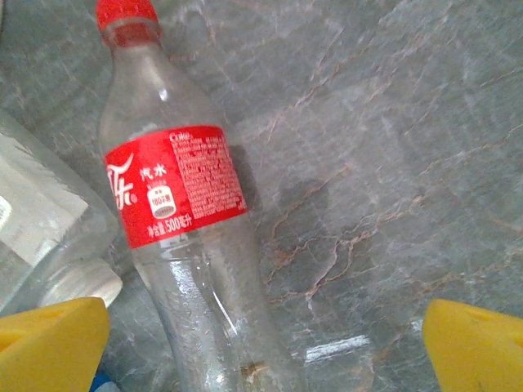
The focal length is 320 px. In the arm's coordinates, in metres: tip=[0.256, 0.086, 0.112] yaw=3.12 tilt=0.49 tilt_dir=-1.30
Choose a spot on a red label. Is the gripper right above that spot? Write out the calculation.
Red label: at (174, 186)
Going straight down, the gripper lands at: (291, 254)
Gap right in the image ≈ -0.046 m
Gap up in the image ≈ 0.039 m
Image right, in the arm's axes = (cos(yaw), sin(yaw)) = (cos(3.12), sin(3.12)) = (-1.000, 0.022)
Image up, in the arm's axes = (-sin(yaw), cos(yaw)) = (-0.022, -1.000)
Move = gap right × image right + gap up × image up = -0.046 × (-1.000, 0.022) + 0.039 × (-0.022, -1.000) = (0.045, -0.040) m
Goal = tip + move = (0.256, 0.086) + (0.045, -0.040) = (0.301, 0.046) m
Distance to move = √(0.045² + (-0.040)²) = 0.060 m
Lined up (within 0.02 m)? 0.060 ≥ 0.02, so no
